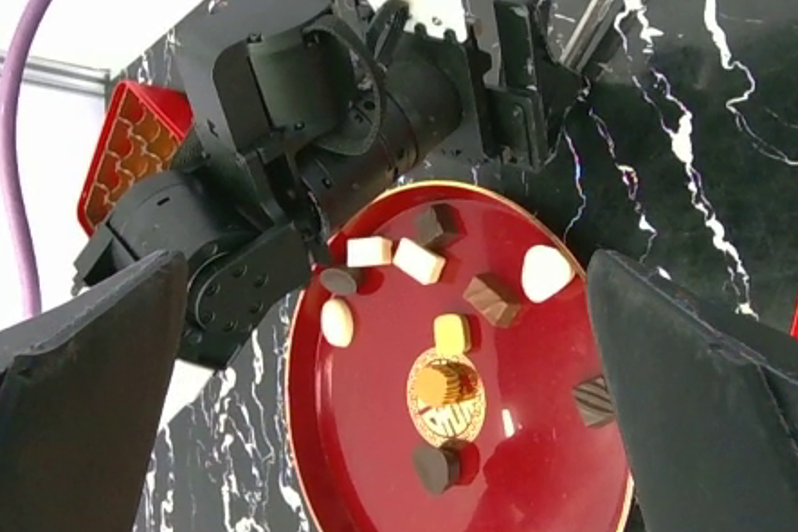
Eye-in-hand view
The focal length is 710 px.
[request] Current distance from fingertips to the plate at pixel (532, 520), in centimetres?
[reply] 36.1 centimetres
